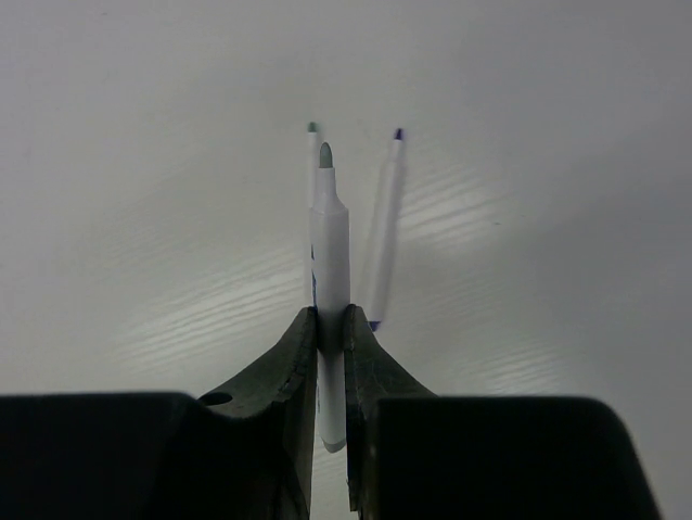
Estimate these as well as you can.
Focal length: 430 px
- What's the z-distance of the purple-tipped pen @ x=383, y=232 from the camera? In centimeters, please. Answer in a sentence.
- The purple-tipped pen @ x=383, y=232 lies at roughly 23.5 centimeters from the camera.
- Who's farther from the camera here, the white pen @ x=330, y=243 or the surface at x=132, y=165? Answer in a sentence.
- Of the white pen @ x=330, y=243 and the surface at x=132, y=165, the one with the larger depth is the surface at x=132, y=165.
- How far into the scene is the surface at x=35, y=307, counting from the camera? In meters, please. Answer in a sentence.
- The distance between the lens and the surface at x=35, y=307 is 0.261 meters.
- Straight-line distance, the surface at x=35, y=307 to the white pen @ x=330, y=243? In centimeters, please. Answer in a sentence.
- As the crow flies, the surface at x=35, y=307 to the white pen @ x=330, y=243 is 22.8 centimeters.
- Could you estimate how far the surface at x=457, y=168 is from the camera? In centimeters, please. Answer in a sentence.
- The estimated depth of the surface at x=457, y=168 from the camera is 23.3 centimeters.
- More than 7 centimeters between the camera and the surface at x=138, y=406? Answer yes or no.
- No.
